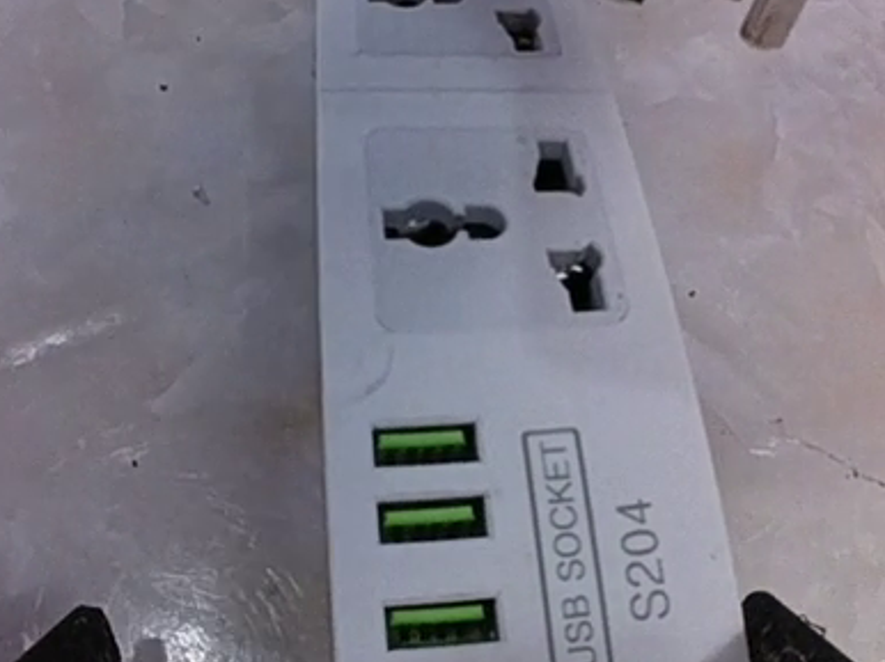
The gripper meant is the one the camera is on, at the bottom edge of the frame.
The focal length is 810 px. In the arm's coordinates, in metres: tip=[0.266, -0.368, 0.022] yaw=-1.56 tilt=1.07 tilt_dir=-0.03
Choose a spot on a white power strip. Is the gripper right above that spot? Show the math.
White power strip: at (537, 626)
Spot straight below the gripper: (420, 648)
Gap right in the picture ≈ 0.012 m
Gap up in the picture ≈ 0.001 m
Picture right, in the arm's axes = (cos(yaw), sin(yaw)) = (cos(-1.56), sin(-1.56)) = (0.011, -1.000)
Picture up, in the arm's axes = (-sin(yaw), cos(yaw)) = (1.000, 0.011)
Move = gap right * picture right + gap up * picture up = 0.012 * (0.011, -1.000) + 0.001 * (1.000, 0.011) = (0.001, -0.012) m
New position = tip + move = (0.266, -0.368) + (0.001, -0.012) = (0.267, -0.380) m
Length of the move = sqrt(0.001^2 + (-0.012)^2) = 0.012 m
Lined up (within 0.02 m)? 0.012 < 0.02, so yes
